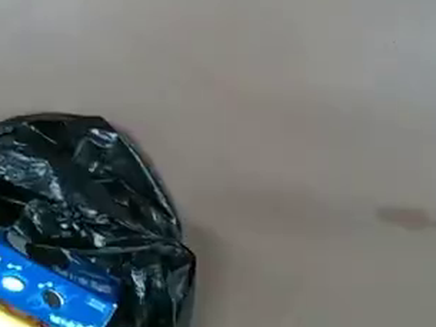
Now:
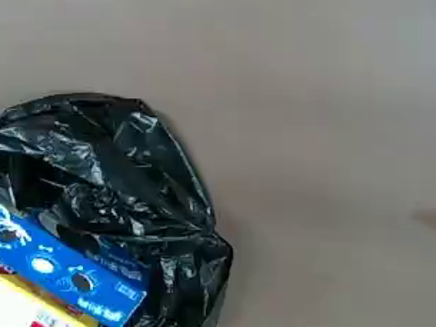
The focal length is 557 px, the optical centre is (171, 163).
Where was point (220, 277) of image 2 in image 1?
[186, 285]
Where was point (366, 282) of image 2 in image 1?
[336, 282]
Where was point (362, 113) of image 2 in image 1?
[317, 117]
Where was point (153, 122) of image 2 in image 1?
[113, 137]
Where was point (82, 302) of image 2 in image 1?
[54, 317]
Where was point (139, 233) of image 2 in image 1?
[101, 245]
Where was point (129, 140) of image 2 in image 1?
[89, 156]
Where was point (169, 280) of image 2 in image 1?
[140, 292]
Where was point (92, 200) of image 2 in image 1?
[53, 215]
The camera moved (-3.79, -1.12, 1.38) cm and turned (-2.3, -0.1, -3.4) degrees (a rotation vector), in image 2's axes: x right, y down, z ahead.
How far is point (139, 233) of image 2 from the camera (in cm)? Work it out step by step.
Match in image 1: (101, 245)
Lens distortion: small
With the camera's turn undone = (101, 245) rotated by (2.3, 0.1, 3.4) degrees = (98, 218)
Shift in x = 98 - 139 = -41 px
Pixels from centre = 98 - 171 = -73 px
Depth = (focal length × move right - pixels from centre × move ahead) / shift = (557 × (-3.79) - (-73) × 1.38) / (-41) = (-2111.03 - (-100.74)) / (-41) = -2010.29 / (-41) = 49.0 cm
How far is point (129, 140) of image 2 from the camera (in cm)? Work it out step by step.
Match in image 1: (89, 156)
Lens distortion: small
With the camera's turn undone = (89, 156) rotated by (2.3, 0.1, 3.4) degrees = (91, 129)
Shift in x = 91 - 129 = -38 px
Pixels from centre = 91 - 171 = -80 px
Depth = (focal length × move right - pixels from centre × move ahead) / shift = (557 × (-3.79) - (-80) × 1.38) / (-38) = (-2111.03 - (-110.4)) / (-38) = -2000.63 / (-38) = 52.6 cm
